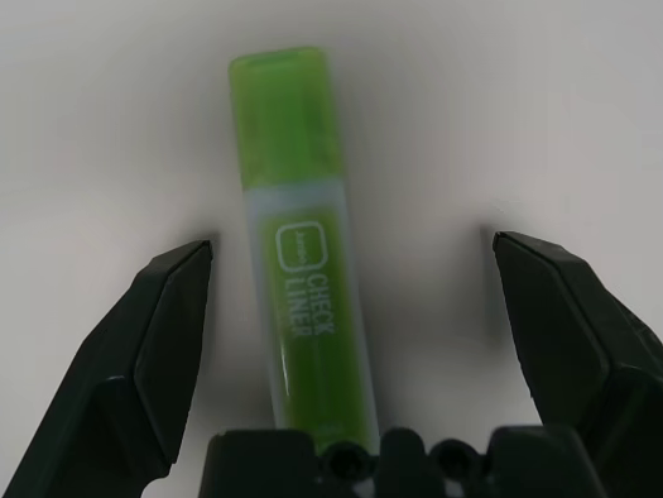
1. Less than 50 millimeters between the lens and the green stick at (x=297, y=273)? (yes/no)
No
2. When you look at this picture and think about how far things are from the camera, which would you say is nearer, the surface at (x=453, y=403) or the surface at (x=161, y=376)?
The surface at (x=161, y=376)
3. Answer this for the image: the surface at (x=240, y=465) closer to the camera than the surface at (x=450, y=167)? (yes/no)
Yes
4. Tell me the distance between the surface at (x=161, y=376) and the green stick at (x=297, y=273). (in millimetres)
40 millimeters
